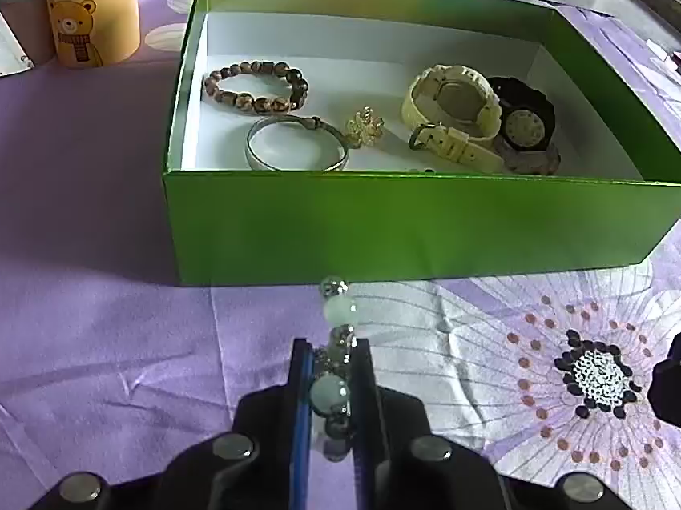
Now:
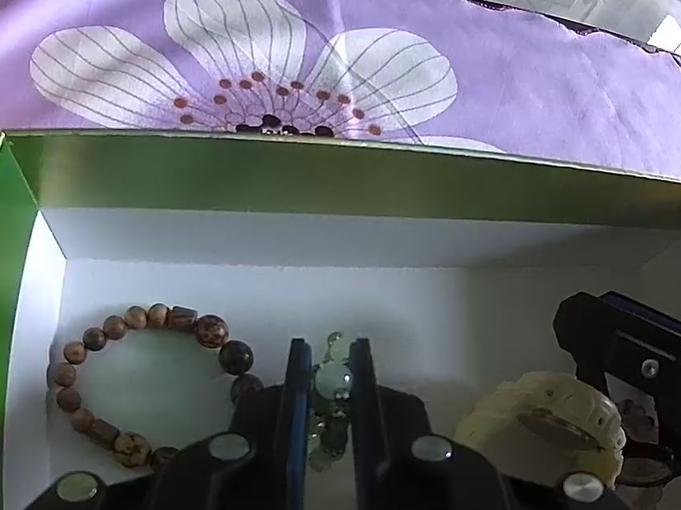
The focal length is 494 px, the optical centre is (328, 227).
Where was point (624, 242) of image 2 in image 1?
[497, 47]
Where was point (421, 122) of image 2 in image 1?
hidden
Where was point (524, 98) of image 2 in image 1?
hidden
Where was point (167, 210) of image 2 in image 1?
[264, 12]
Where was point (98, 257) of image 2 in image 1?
[225, 51]
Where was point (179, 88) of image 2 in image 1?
hidden
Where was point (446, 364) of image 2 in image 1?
[400, 91]
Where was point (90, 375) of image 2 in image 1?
[222, 84]
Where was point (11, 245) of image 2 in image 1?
[204, 8]
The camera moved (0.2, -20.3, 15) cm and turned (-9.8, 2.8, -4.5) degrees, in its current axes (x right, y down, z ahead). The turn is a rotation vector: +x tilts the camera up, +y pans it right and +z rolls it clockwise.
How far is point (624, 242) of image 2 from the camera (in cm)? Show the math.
Same point in image 1: (497, 47)
Lens distortion: too large to triangulate
Depth ≈ 19.1 cm
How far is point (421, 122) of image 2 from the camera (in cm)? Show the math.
Same point in image 1: hidden, so can't triangulate
Depth ≈ 23.8 cm
